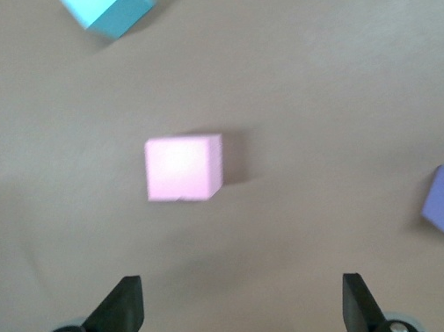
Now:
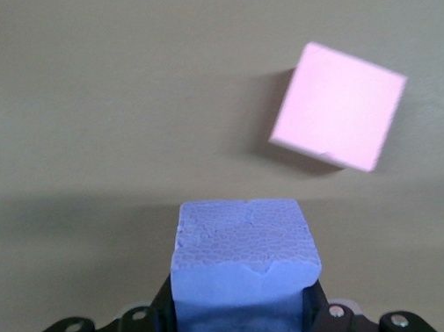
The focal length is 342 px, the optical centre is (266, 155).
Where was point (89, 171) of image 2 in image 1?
[80, 236]
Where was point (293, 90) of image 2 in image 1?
[148, 167]
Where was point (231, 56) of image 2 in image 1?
[127, 142]
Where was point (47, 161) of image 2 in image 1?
[56, 238]
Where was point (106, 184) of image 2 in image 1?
[92, 240]
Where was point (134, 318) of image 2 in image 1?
on the gripper
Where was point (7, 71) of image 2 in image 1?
[14, 197]
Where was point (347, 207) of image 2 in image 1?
[232, 207]
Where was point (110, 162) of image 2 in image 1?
[88, 227]
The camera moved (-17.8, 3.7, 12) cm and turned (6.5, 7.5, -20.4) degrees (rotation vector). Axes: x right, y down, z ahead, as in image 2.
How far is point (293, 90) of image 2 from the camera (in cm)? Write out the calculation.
In image 1: (148, 167)
Lens distortion: small
Without the rotation = (148, 167) rotated by (-6.5, -7.5, 20.4) degrees = (92, 154)
Shift in x = 92 - 293 = -201 px
Pixels from centre = 92 - 266 = -174 px
Depth = (focal length * move right - pixels from centre * move ahead) / shift = (342 * (-17.8) - (-174) * 12) / (-201) = (-6087.6 - (-2088)) / (-201) = -3999.6 / (-201) = 19.9 cm
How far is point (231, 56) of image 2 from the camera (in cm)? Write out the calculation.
In image 1: (127, 142)
Lens distortion: small
Without the rotation = (127, 142) rotated by (-6.5, -7.5, 20.4) degrees = (81, 122)
Shift in x = 81 - 231 = -150 px
Pixels from centre = 81 - 266 = -185 px
Depth = (focal length * move right - pixels from centre * move ahead) / shift = (342 * (-17.8) - (-185) * 12) / (-150) = (-6087.6 - (-2220)) / (-150) = -3867.6 / (-150) = 25.8 cm
